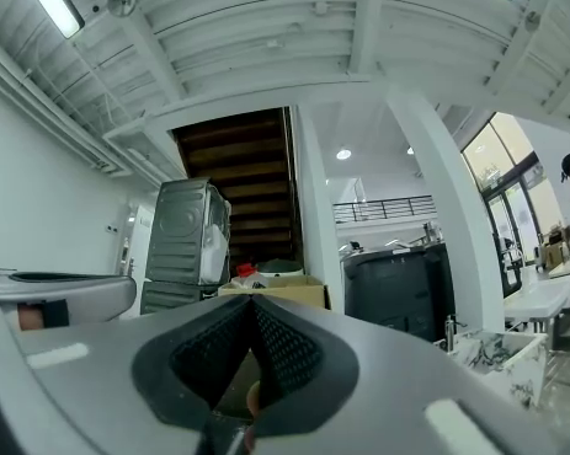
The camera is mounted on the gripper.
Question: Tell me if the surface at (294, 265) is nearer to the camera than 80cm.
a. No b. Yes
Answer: a

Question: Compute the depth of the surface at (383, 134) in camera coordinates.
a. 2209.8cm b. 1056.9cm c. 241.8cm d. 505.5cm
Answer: d

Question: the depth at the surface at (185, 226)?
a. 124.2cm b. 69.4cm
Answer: a

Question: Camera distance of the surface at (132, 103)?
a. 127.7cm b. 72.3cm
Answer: a

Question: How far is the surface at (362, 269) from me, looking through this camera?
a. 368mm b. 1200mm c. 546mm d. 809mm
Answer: b

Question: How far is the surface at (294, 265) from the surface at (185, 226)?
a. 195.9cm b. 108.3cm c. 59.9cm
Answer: b

